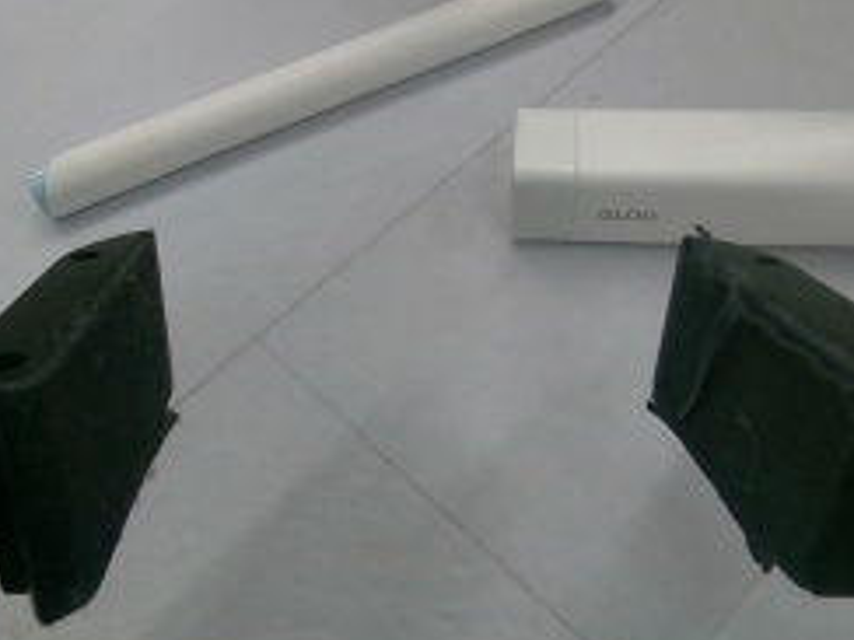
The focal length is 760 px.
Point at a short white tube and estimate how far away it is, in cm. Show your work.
Pixel: (785, 180)
Opposite edges: (791, 113), (791, 243)
Size in pixels = 243 - 113 = 130 px
Physical size ≈ 2.3 cm
Distance from the camera = focal length × physical size / size in pixels = 760 × 2.3 / 130 = 13.4 cm
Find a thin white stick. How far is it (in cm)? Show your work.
Pixel: (323, 82)
Opposite edges: (316, 54), (337, 106)
Size in pixels = √((337 - 316)² + (106 - 54)²) = 56 px
Physical size ≈ 1.3 cm
Distance from the camera = focal length × physical size / size in pixels = 760 × 1.3 / 56 = 17.6 cm
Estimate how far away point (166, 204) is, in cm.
17.1
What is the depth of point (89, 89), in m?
0.195
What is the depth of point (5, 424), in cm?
7.3
